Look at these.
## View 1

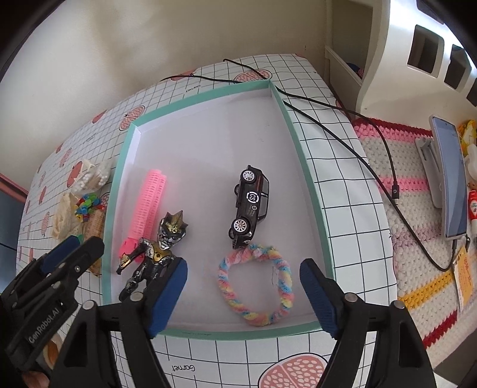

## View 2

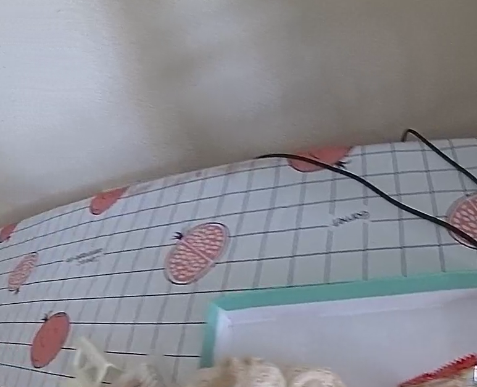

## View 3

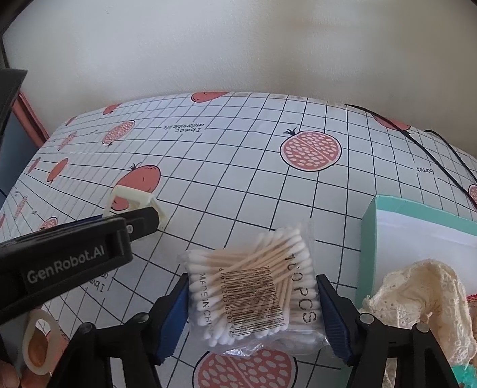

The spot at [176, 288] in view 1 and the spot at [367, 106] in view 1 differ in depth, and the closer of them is the spot at [176, 288] in view 1.
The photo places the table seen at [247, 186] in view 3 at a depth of 186 mm.
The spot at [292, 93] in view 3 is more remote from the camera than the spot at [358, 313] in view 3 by 280 mm.
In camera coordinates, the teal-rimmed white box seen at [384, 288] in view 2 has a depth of 221 mm.
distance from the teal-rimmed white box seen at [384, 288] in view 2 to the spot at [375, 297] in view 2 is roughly 9 mm
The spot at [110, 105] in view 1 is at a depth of 411 mm.
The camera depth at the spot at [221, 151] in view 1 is 208 mm.
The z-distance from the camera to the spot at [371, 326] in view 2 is 225 mm.
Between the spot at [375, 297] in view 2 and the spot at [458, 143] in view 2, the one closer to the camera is the spot at [375, 297] in view 2.
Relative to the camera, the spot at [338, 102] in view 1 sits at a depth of 212 mm.
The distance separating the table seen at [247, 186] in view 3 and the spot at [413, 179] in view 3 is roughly 176 mm.
